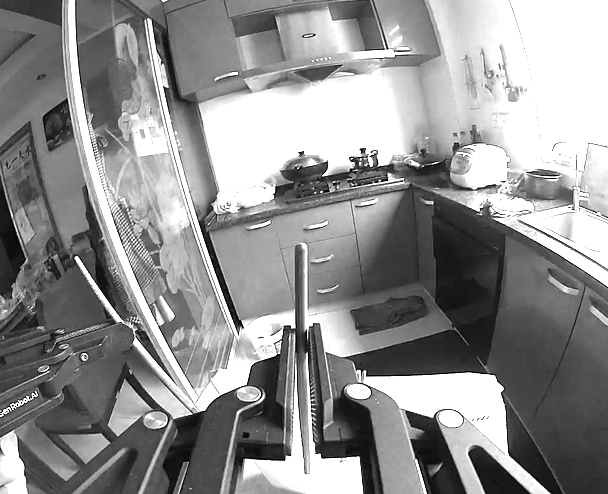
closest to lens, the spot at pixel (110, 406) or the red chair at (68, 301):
the red chair at (68, 301)
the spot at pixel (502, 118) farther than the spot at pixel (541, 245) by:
0.63m
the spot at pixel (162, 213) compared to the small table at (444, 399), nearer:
the small table at (444, 399)
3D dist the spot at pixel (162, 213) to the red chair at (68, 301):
0.60m
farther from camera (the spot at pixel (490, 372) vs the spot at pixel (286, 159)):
the spot at pixel (286, 159)
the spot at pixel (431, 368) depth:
1.31m
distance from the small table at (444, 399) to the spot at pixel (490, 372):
0.93m
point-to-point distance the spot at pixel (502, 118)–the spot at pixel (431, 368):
1.45m
